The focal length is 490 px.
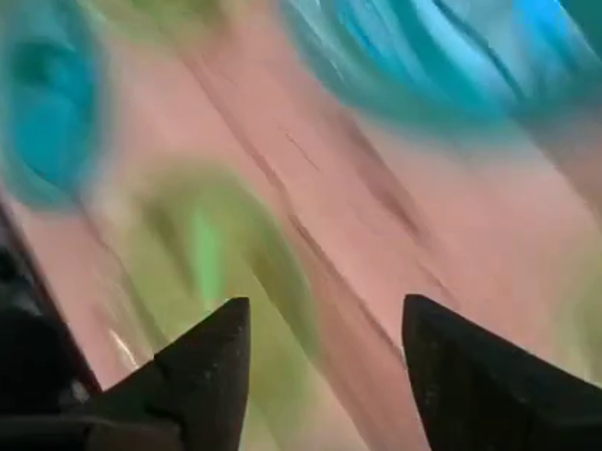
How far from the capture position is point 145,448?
46 mm

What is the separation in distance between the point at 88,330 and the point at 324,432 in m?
0.195

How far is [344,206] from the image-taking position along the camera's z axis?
0.681 ft

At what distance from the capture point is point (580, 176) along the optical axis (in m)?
0.158

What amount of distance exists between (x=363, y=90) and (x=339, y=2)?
36 millimetres

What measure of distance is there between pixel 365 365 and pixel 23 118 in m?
0.294

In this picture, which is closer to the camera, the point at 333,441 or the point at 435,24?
the point at 435,24

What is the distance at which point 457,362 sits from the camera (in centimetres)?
7.9

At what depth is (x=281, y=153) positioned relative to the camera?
0.221m

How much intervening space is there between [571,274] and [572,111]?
5.3 cm

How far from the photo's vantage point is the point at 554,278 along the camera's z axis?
0.167 meters

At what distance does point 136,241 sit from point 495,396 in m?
0.256

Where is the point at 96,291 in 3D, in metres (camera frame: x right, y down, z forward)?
(-0.140, 0.045, 0.324)

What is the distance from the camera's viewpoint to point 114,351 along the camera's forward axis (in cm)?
32.3

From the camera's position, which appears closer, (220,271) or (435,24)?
(435,24)

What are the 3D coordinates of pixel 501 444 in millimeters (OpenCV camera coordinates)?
(27, 30, 67)

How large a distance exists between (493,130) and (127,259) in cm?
22.2

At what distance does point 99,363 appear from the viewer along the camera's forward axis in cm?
33.7

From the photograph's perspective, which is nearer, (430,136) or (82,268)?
(430,136)

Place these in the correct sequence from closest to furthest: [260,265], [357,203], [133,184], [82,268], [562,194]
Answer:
1. [562,194]
2. [357,203]
3. [260,265]
4. [133,184]
5. [82,268]

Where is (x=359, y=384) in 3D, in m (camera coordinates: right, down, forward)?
(0.026, 0.072, 0.218)

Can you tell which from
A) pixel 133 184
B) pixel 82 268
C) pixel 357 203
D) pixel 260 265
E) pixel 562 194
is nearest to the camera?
pixel 562 194

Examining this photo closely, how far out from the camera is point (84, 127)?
11.82 inches
